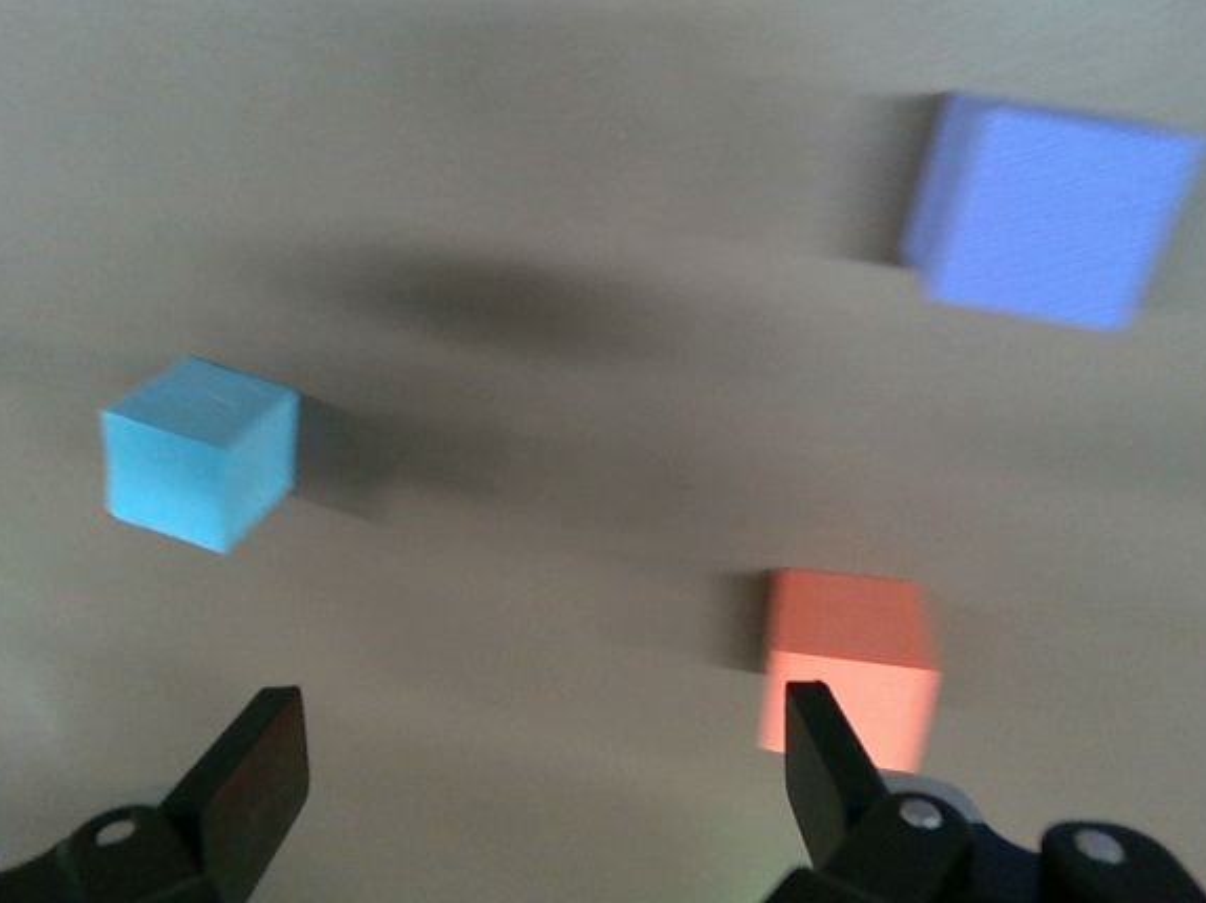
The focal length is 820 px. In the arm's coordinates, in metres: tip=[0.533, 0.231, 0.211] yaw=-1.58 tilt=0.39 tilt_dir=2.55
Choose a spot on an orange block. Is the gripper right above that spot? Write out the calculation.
Orange block: at (849, 631)
Going straight down, the gripper lands at: (678, 333)
Error right in the picture ≈ 0.083 m
Error up in the picture ≈ -0.118 m
Picture right, in the arm's axes = (cos(yaw), sin(yaw)) = (cos(-1.58), sin(-1.58)) = (-0.009, -1.000)
Picture up, in the arm's axes = (-sin(yaw), cos(yaw)) = (1.000, -0.009)
Move = error right × picture right + error up × picture up = 0.083 × (-0.009, -1.000) + (-0.118) × (1.000, -0.009) = (-0.119, -0.082) m
Goal = tip + move = (0.533, 0.231) + (-0.119, -0.082) = (0.414, 0.149) m
Distance to move = √((-0.119)² + (-0.082)²) = 0.145 m
Lined up (within 0.02 m)? 0.145 ≥ 0.02, so no
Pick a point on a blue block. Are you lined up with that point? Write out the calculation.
Blue block: at (200, 442)
Going straight down, the gripper lands at: (678, 333)
Error right in the picture ≈ -0.202 m
Error up in the picture ≈ -0.042 m
Picture right, in the arm's axes = (cos(yaw), sin(yaw)) = (cos(-1.58), sin(-1.58)) = (-0.009, -1.000)
Picture up, in the arm's axes = (-sin(yaw), cos(yaw)) = (1.000, -0.009)
Move = error right × picture right + error up × picture up = -0.202 × (-0.009, -1.000) + (-0.042) × (1.000, -0.009) = (-0.040, 0.202) m
Goal = tip + move = (0.533, 0.231) + (-0.040, 0.202) = (0.493, 0.433) m
Distance to move = √((-0.040)² + 0.202²) = 0.206 m
Lined up (within 0.02 m)? 0.206 ≥ 0.02, so no
